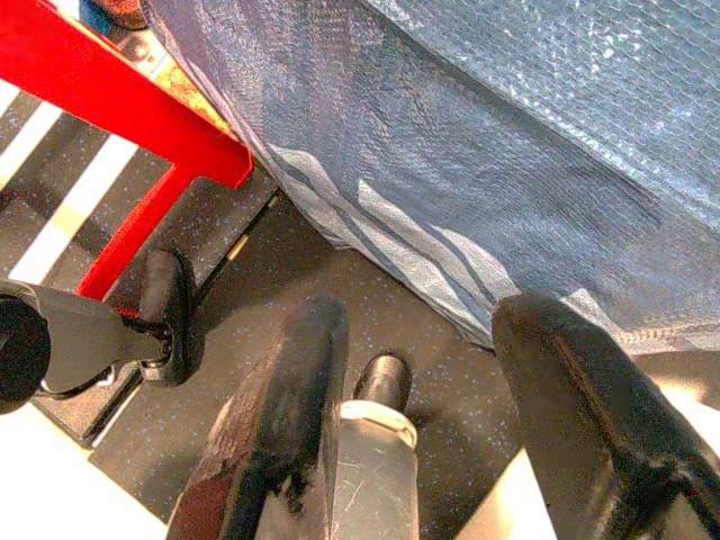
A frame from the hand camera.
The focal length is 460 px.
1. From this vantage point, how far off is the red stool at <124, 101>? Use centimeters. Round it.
Roughly 41 centimeters.
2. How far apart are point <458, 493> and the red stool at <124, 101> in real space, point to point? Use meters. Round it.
Roughly 0.62 meters.
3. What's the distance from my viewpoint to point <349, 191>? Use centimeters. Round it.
Roughly 29 centimeters.
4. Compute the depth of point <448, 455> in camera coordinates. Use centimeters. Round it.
Roughly 62 centimeters.
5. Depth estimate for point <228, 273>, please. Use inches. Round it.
Roughly 26 inches.
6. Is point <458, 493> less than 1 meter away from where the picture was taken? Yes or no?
Yes.
